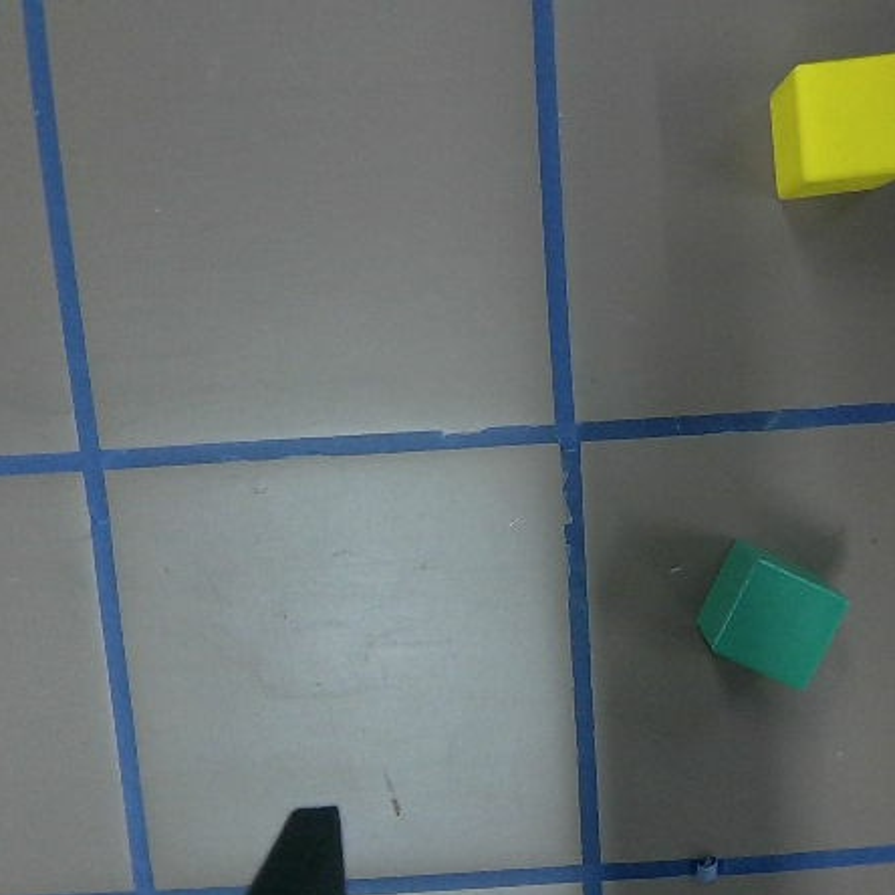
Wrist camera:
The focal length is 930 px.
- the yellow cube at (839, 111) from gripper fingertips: 34.9 cm.
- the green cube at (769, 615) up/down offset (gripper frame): Down 3.2 cm.
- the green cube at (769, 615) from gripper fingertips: 28.9 cm.
